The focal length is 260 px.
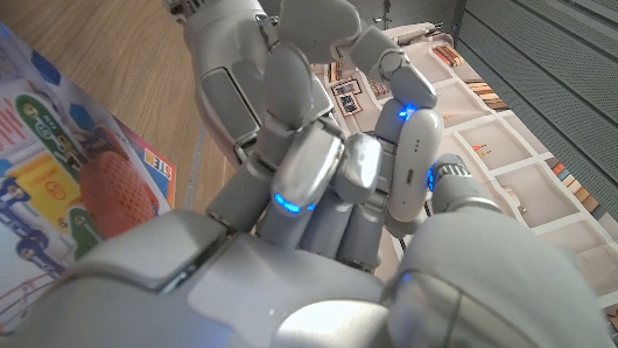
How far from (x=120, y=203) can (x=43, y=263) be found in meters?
0.064

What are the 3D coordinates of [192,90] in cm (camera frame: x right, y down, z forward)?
(-22.5, -15.0, 54.7)

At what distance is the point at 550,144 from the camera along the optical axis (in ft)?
4.458

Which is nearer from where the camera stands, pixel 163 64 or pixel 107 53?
pixel 107 53

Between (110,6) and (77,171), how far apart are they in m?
0.278

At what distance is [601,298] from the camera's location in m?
0.446

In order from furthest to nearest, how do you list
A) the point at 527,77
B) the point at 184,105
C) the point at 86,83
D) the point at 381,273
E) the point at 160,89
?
the point at 527,77 → the point at 381,273 → the point at 184,105 → the point at 160,89 → the point at 86,83

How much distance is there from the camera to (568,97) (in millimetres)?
1221

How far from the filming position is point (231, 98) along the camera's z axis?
0.604 feet

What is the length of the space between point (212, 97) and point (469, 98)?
906 mm

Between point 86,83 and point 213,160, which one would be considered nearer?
point 86,83

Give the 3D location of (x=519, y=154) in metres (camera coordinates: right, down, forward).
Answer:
(0.588, -0.050, 0.669)

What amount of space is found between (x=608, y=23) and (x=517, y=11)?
0.568 metres

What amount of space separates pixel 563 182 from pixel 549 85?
1.097 meters

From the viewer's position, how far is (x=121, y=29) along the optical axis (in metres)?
0.374

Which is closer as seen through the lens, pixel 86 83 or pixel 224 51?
pixel 224 51

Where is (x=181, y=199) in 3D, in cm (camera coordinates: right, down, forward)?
(-19.0, 3.6, 41.1)

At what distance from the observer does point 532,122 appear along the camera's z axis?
1.472m

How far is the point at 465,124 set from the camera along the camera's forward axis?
2.523 ft

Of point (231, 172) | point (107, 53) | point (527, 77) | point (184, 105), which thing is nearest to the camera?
point (107, 53)

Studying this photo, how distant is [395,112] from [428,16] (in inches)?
94.37

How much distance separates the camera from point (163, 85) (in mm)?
442

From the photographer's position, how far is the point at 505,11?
1577mm
